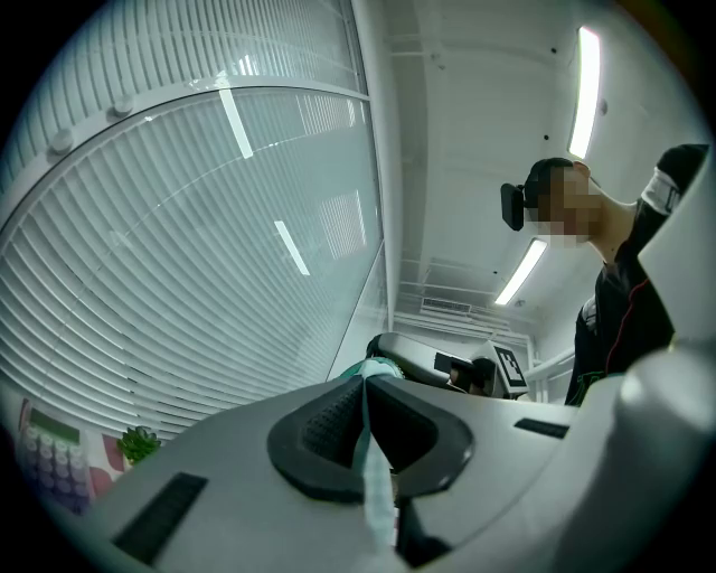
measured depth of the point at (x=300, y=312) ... 57.9 cm.
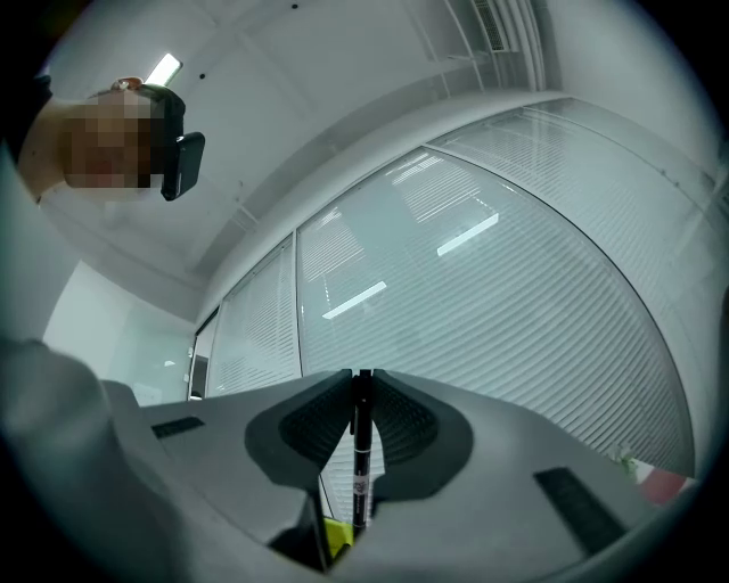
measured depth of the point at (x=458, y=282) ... 46.5 cm.
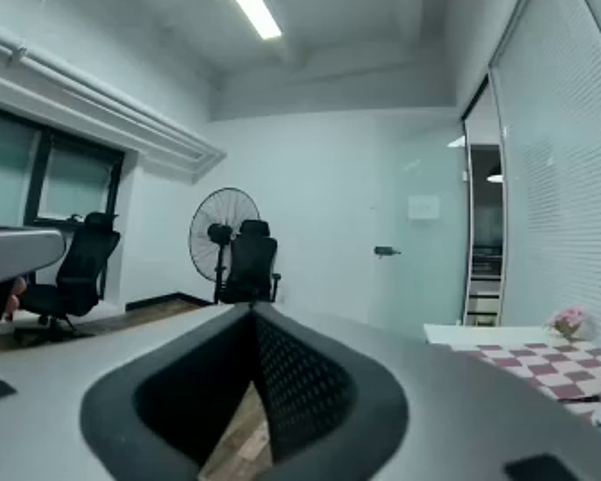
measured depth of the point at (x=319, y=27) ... 240.4 cm.
